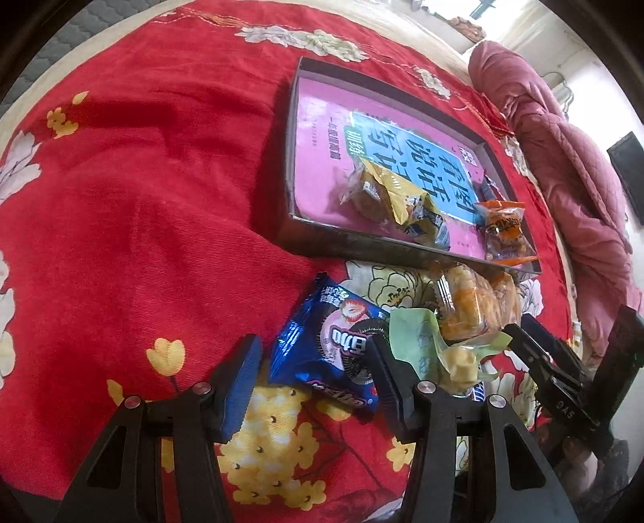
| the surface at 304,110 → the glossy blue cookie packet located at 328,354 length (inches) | 8.1 |
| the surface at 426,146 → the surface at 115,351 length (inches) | 13.1 |
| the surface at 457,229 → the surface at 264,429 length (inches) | 8.9 |
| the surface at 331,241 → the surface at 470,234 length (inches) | 6.7 |
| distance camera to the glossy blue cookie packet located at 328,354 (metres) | 0.108 |
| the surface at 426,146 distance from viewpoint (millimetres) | 243 |
